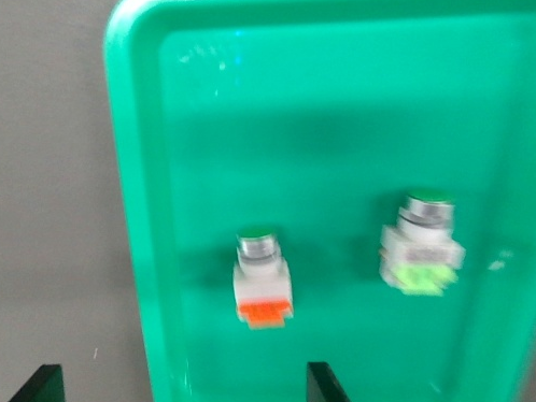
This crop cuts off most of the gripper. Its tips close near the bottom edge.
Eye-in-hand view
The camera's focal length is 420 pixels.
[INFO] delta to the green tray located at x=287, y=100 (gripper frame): right 55 millimetres, up 134 millimetres, forward 99 millimetres
